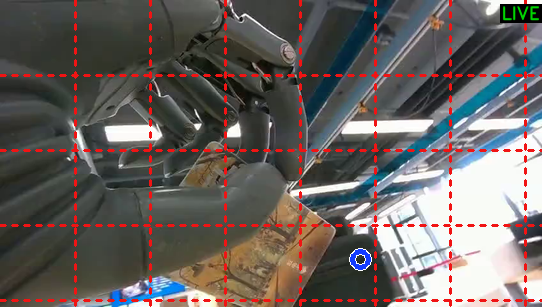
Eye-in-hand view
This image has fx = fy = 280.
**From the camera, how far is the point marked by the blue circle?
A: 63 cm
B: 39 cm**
B

